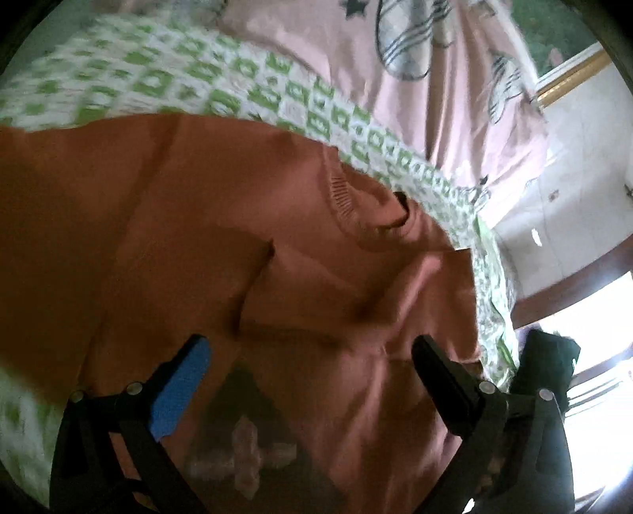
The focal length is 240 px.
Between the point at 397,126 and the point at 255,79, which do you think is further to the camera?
the point at 397,126

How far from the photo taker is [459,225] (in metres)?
0.483

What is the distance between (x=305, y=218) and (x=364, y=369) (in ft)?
0.485

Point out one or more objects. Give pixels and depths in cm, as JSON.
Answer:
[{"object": "orange-brown knit garment", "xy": [245, 245], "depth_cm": 17.0}, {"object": "green-and-white patterned cloth", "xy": [166, 79], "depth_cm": 15.8}]

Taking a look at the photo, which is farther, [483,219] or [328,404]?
[483,219]

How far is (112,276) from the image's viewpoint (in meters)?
0.105

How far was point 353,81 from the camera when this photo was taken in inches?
12.30

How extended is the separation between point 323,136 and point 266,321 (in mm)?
242

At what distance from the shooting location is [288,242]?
0.197 m

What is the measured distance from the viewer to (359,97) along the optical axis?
34.2cm

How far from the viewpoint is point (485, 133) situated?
15.80 inches

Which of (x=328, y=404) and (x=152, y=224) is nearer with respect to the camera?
(x=152, y=224)

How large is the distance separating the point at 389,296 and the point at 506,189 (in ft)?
2.330

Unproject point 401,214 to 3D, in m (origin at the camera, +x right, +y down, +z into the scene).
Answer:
(0.118, -0.069, 0.303)

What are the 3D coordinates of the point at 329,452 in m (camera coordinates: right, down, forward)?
(0.014, 0.148, 0.153)

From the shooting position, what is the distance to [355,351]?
207mm

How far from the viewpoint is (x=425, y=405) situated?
225mm

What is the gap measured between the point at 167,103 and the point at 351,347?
0.280 metres
